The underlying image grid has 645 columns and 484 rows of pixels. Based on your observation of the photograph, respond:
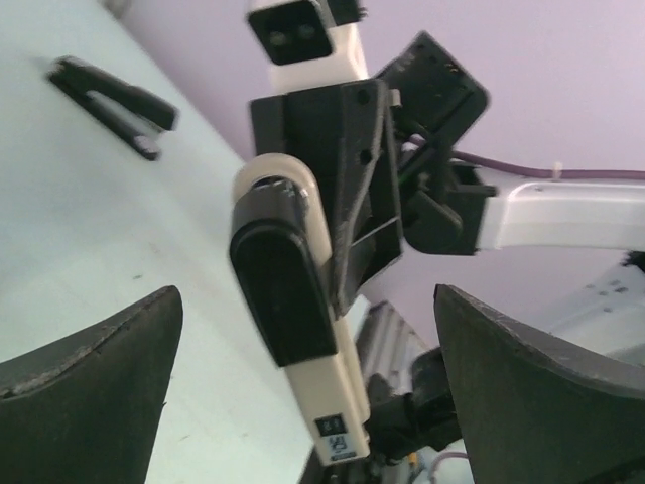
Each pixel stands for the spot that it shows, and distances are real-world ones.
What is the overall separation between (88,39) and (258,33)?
1.733 ft

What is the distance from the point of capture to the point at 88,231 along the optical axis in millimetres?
407

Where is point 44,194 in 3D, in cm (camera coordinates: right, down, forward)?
(-26.1, -4.5, 39.7)

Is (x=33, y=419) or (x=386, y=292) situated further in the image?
(x=386, y=292)

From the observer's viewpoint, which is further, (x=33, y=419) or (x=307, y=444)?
(x=307, y=444)

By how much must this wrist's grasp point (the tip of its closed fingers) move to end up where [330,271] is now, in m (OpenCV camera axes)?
(0.008, -0.005, 0.045)

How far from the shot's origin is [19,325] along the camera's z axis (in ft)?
1.014

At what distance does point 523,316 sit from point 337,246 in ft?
2.213

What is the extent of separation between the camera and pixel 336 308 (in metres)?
0.188

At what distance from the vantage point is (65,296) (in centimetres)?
34.9

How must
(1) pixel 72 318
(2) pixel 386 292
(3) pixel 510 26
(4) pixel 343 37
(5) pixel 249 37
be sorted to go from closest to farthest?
(4) pixel 343 37 → (1) pixel 72 318 → (3) pixel 510 26 → (5) pixel 249 37 → (2) pixel 386 292

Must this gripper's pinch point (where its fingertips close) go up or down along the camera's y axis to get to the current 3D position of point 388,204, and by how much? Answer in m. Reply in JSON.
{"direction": "up", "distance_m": 0.040}

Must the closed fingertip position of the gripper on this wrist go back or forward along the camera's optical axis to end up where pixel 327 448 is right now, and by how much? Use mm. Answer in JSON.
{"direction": "forward", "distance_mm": 52}

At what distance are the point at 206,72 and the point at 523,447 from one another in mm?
802

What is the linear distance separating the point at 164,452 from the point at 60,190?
0.867ft

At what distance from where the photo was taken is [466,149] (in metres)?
0.700

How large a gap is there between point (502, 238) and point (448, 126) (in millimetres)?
102

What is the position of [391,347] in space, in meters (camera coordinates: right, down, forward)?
(0.114, 0.175, 0.721)

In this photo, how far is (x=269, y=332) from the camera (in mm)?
156

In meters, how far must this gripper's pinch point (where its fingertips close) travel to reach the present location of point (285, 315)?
0.011

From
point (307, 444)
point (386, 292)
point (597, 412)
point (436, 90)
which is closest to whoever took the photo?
point (597, 412)

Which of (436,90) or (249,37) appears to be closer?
(436,90)

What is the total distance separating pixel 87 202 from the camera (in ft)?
1.413

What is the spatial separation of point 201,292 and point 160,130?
228 mm

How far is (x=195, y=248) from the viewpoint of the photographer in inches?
20.01

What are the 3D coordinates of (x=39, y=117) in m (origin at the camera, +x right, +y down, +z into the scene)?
(-0.302, -0.133, 0.452)

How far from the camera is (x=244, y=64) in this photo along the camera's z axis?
0.746 meters
